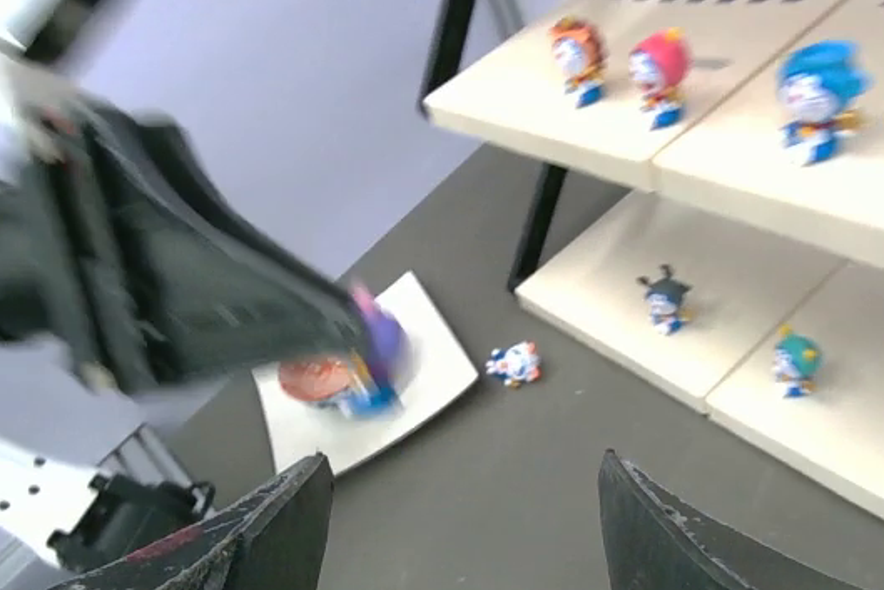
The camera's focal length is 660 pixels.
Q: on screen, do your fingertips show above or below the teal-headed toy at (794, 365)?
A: Below
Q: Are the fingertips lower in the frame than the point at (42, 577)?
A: No
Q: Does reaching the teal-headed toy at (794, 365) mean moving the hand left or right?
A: Right
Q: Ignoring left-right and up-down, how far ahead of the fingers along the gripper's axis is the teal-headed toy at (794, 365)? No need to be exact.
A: Roughly 20 centimetres
